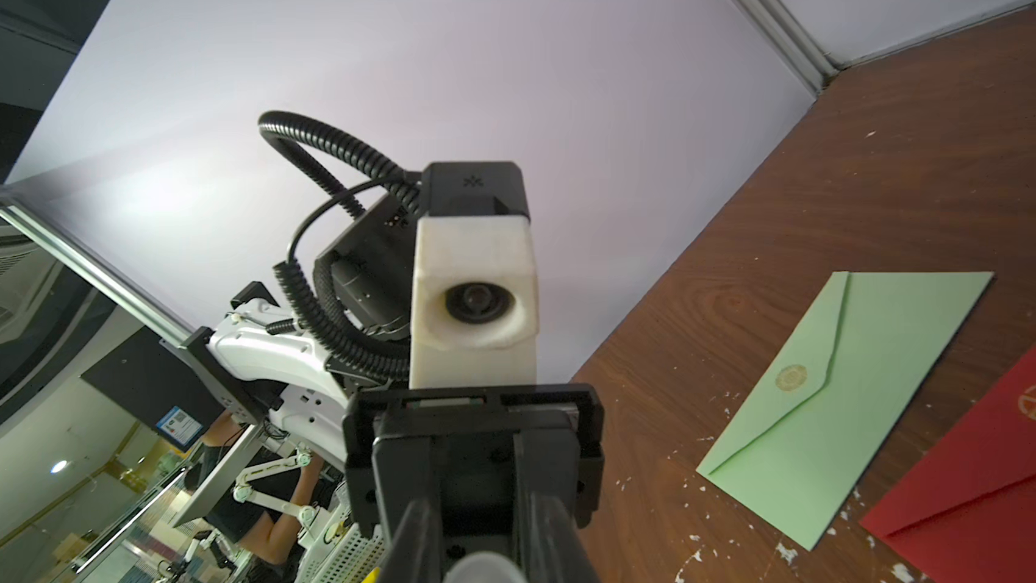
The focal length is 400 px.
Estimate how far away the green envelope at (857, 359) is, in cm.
34.2
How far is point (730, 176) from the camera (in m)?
0.706
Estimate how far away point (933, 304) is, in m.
0.330
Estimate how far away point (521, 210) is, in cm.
14.0
